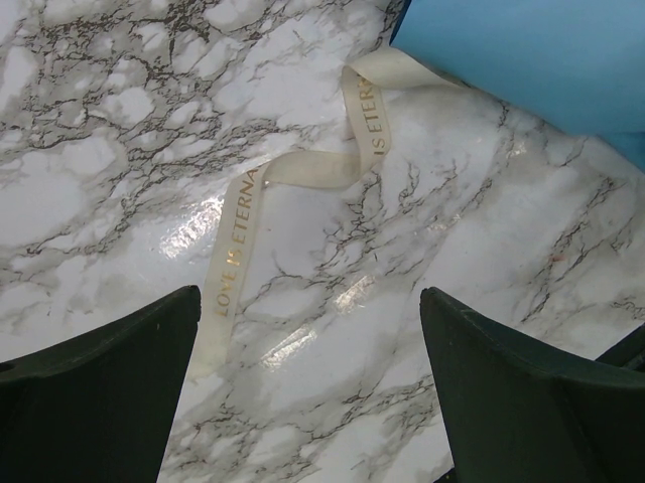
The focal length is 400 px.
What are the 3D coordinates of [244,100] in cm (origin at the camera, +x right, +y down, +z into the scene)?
(-5.3, -9.7, 26.0)

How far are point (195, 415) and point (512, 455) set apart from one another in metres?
0.262

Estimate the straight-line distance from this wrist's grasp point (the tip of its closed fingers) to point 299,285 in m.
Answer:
0.133

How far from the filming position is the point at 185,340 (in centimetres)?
13.6

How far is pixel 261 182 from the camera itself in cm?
26.9

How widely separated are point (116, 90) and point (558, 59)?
0.270 meters

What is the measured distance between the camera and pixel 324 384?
29.4 centimetres

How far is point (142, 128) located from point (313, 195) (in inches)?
4.76

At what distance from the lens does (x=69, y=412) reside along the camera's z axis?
0.246ft

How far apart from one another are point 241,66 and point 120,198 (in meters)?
0.119

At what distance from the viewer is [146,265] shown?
0.884 ft

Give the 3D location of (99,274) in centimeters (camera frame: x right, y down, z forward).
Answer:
(-15.4, 1.9, 26.7)

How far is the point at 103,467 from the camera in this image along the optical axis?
0.086 metres

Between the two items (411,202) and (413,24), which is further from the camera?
(411,202)

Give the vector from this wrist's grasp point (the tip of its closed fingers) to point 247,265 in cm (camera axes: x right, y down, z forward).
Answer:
(-4.8, -0.6, 12.7)

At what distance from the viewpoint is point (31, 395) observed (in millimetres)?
65

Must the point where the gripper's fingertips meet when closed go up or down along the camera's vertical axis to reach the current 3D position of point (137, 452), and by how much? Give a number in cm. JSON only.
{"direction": "down", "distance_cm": 3.5}

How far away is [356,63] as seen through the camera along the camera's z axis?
10.29 inches

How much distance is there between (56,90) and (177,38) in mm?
84

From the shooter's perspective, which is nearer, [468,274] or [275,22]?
[275,22]

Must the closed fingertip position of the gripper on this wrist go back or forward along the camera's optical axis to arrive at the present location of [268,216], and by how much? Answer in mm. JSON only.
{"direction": "forward", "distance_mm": 123}

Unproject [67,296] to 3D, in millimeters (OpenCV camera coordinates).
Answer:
(-177, 34, 268)

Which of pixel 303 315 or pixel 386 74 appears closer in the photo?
pixel 386 74

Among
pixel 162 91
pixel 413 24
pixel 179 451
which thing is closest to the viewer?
pixel 413 24

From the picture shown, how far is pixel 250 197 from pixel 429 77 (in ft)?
0.467

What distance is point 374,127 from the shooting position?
0.270 m

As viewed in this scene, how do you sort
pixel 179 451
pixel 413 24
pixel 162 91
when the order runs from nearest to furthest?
pixel 413 24, pixel 162 91, pixel 179 451
